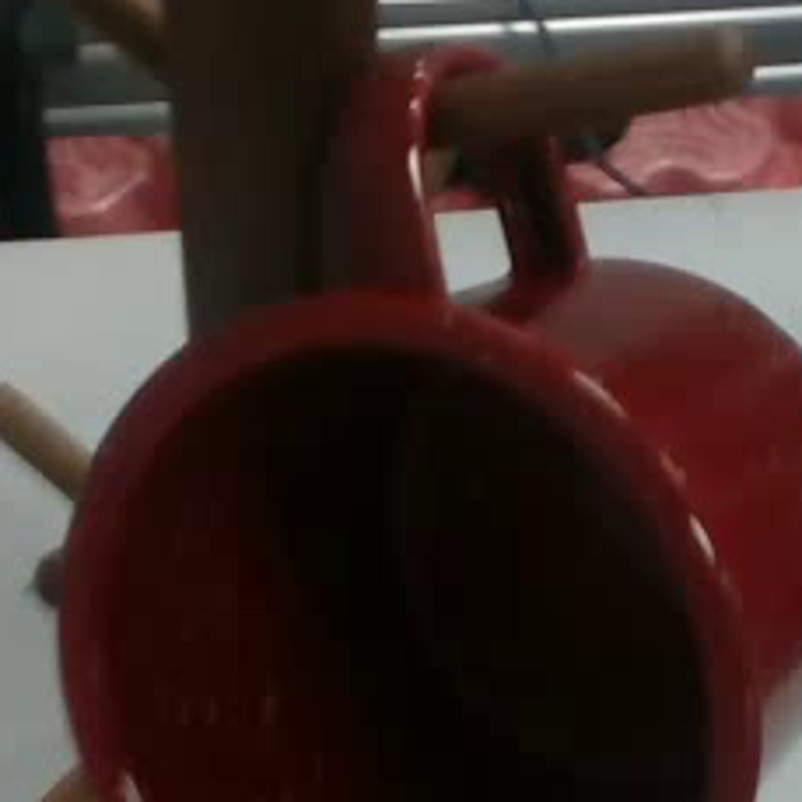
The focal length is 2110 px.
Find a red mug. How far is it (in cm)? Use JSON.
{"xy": [467, 590], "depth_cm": 33.6}
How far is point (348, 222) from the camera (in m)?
0.286
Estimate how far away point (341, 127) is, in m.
0.288
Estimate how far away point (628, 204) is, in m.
0.676
